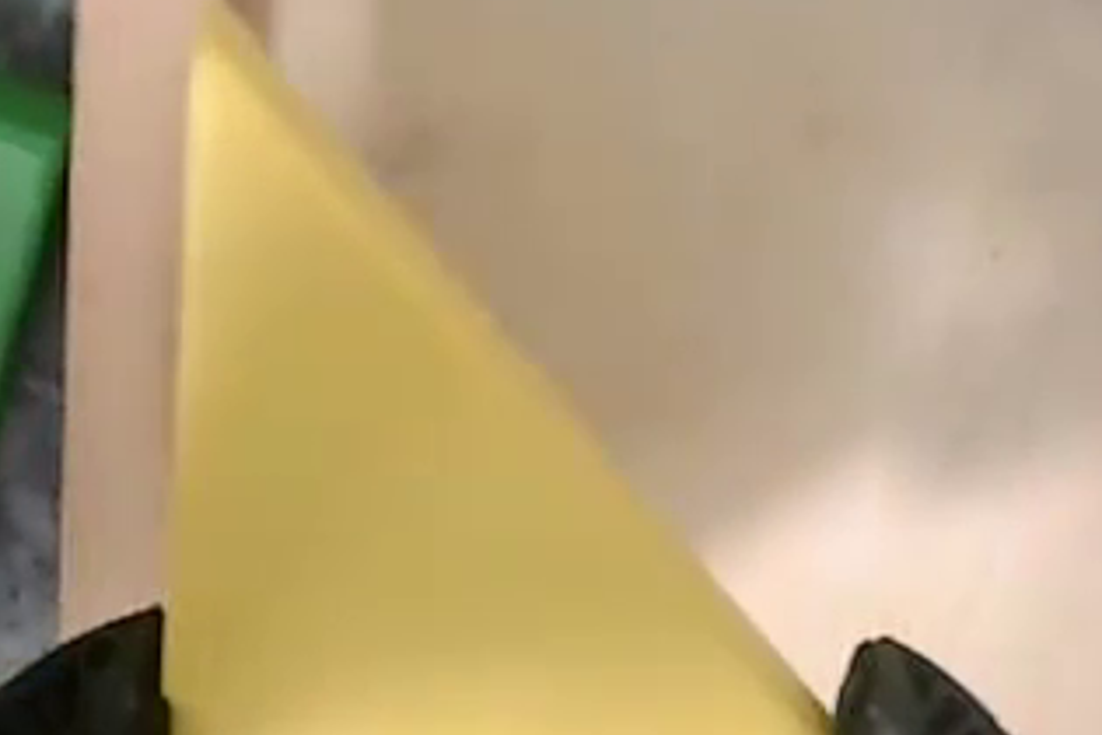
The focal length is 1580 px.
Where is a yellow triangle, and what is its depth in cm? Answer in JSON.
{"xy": [484, 719], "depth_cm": 11.4}
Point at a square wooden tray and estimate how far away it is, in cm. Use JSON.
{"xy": [911, 19], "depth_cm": 12.5}
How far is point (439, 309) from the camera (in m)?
0.103
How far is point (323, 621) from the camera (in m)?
0.113
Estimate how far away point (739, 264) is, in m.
0.135
